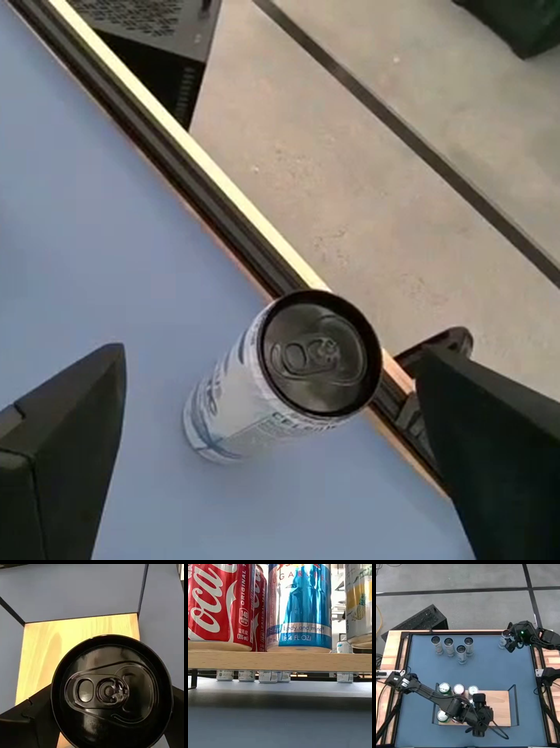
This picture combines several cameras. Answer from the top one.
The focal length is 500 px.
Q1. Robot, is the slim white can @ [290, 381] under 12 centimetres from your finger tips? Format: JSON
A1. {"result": true}

